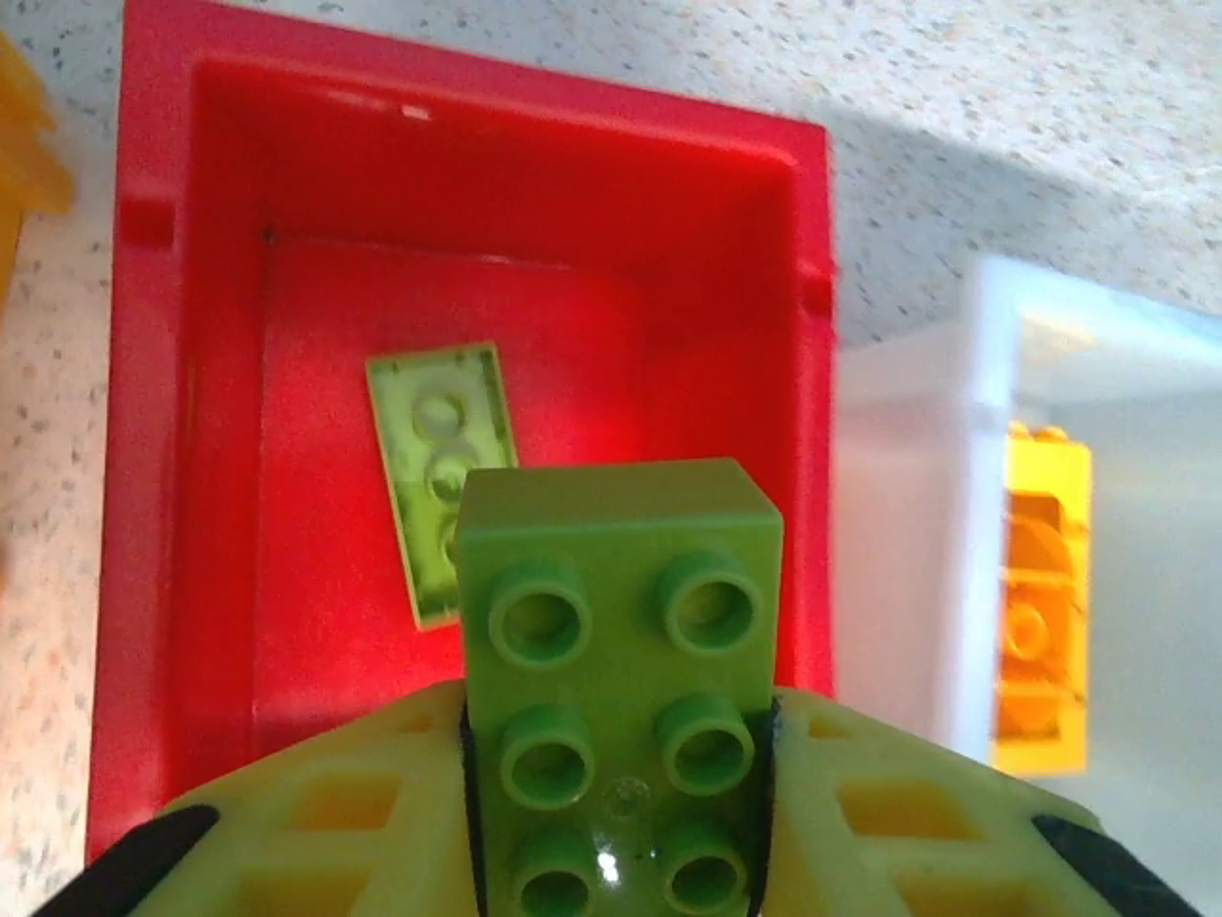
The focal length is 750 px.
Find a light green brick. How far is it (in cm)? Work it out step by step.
Location: (621, 583)
Edges: (468, 690), (771, 687)
Span in the image = sqrt((771 - 468)^2 + (690 - 687)^2) = 303 px
True span ≈ 3.1 cm
Distance = focal length * true span / span in the image = 750 * 3.1 / 303 = 7.7 cm
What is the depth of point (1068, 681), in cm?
20.8
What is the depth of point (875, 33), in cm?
24.5
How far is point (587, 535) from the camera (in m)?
0.07
